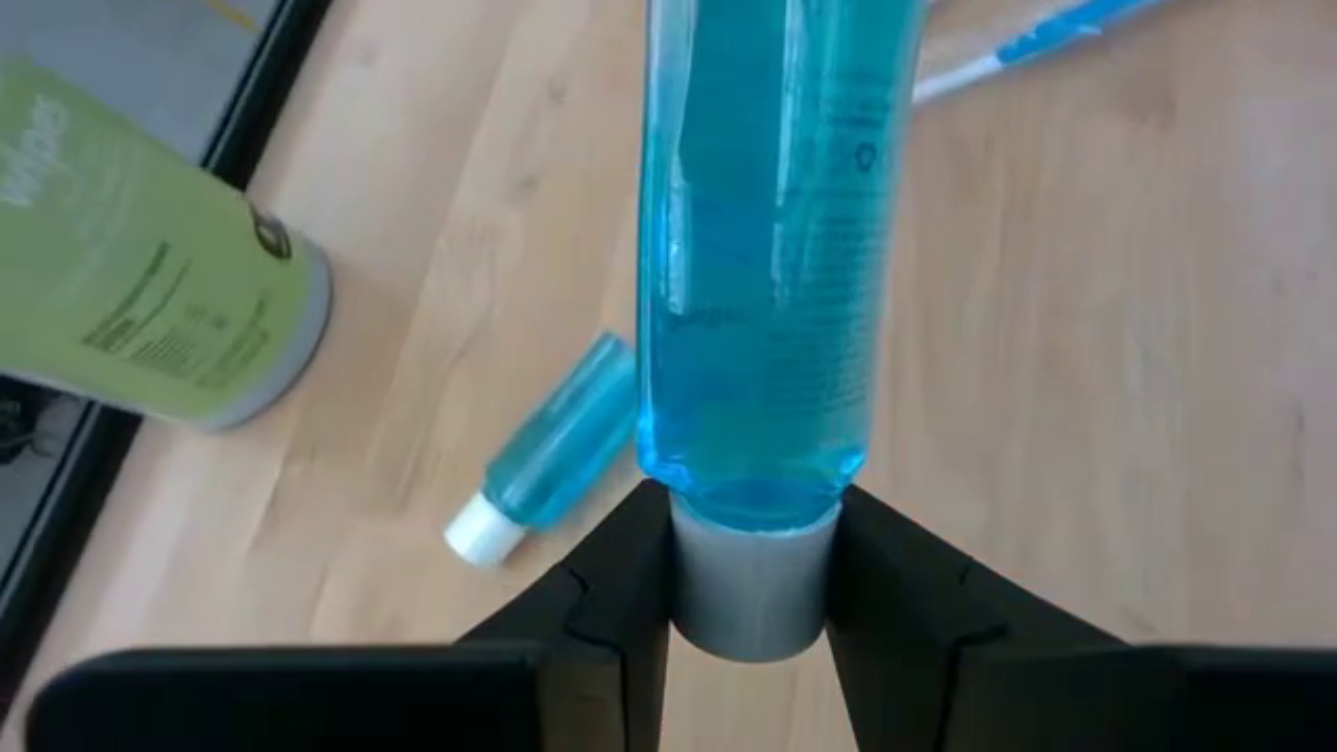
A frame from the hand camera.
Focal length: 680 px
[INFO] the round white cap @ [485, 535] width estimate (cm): 2.2
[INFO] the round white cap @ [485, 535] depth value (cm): 22.9
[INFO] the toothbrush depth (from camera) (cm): 23.0
